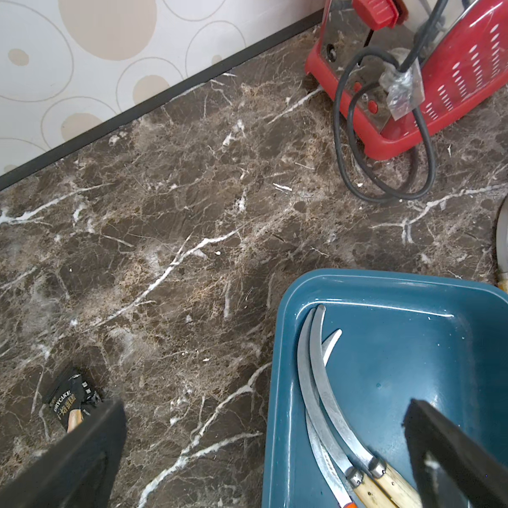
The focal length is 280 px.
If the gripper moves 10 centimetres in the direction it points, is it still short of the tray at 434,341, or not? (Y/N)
Y
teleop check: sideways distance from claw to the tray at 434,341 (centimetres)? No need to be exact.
20 centimetres to the right
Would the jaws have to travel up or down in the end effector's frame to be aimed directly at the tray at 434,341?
down
